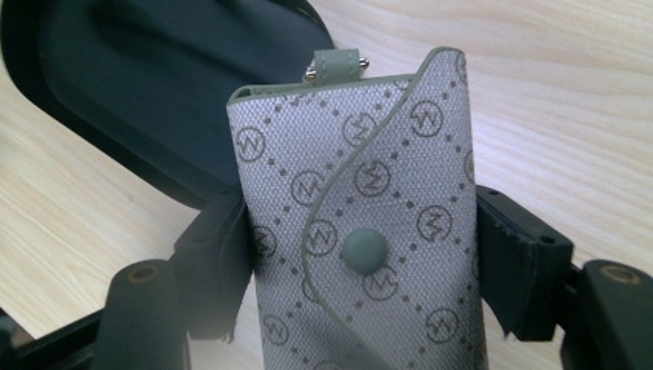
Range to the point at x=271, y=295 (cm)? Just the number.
8.3
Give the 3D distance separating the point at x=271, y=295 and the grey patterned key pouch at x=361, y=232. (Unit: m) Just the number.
0.028
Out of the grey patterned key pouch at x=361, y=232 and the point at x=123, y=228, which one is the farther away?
point at x=123, y=228
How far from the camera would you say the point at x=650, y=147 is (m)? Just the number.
0.175
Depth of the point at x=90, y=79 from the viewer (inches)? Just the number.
10.8
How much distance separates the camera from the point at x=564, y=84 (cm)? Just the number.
18.6
